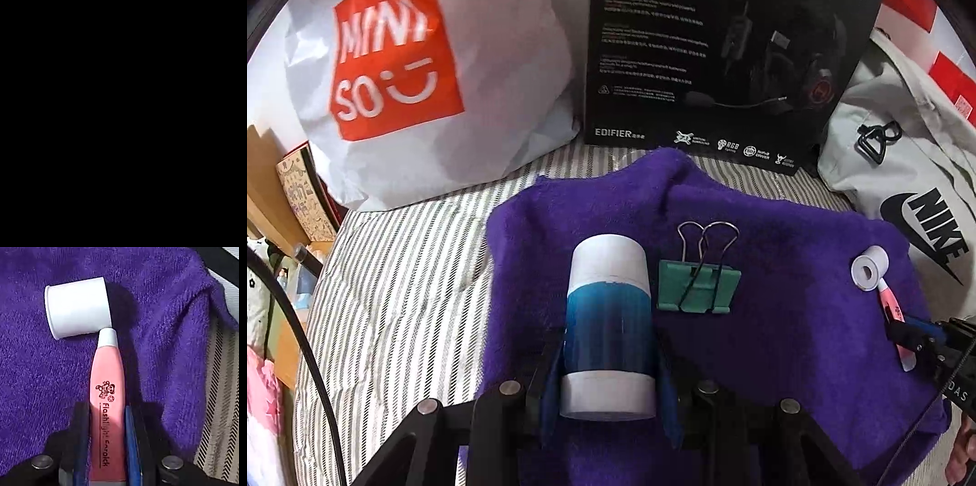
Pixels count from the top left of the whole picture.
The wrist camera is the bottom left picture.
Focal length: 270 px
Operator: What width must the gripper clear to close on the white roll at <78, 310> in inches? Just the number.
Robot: 1.2
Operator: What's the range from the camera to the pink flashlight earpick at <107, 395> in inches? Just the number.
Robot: 4.7
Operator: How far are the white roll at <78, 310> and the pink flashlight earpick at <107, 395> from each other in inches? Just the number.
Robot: 1.7
